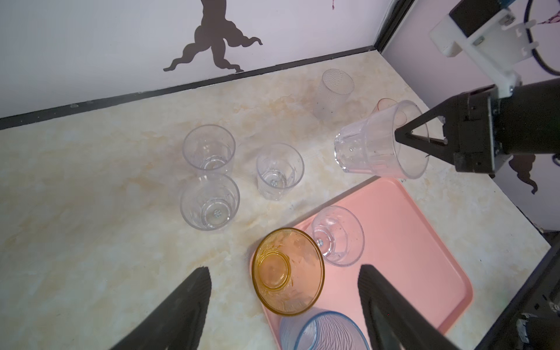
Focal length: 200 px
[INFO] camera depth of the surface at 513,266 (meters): 0.43
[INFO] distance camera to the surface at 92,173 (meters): 0.36
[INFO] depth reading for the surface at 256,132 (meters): 0.46
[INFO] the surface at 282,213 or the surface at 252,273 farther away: surface at 282,213
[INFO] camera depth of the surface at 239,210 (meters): 0.38
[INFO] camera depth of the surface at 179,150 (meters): 0.41
